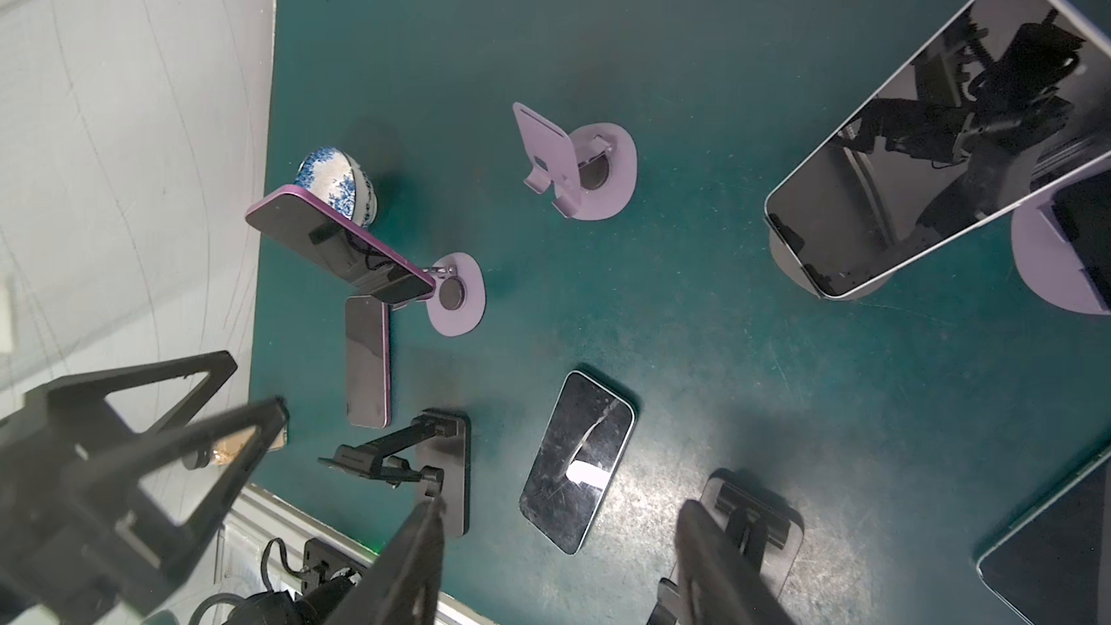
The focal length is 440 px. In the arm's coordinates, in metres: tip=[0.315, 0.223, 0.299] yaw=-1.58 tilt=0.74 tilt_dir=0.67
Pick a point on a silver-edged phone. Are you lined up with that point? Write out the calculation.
Silver-edged phone: at (957, 138)
Going straight down, the gripper lands at: (739, 379)
Offset right in the image ≈ 0.109 m
Offset up in the image ≈ 0.119 m
Image right, in the arm's axes = (cos(yaw), sin(yaw)) = (cos(-1.58), sin(-1.58)) = (-0.009, -1.000)
Image up, in the arm's axes = (-sin(yaw), cos(yaw)) = (1.000, -0.009)
Move = offset right * image right + offset up * image up = 0.109 * (-0.009, -1.000) + 0.119 * (1.000, -0.009) = (0.118, -0.110) m
New position = tip + move = (0.315, 0.223) + (0.118, -0.110) = (0.433, 0.113) m
Distance to move = sqrt(0.118^2 + (-0.110)^2) = 0.161 m
Lined up (within 0.02 m)? 0.161 >= 0.02, so no
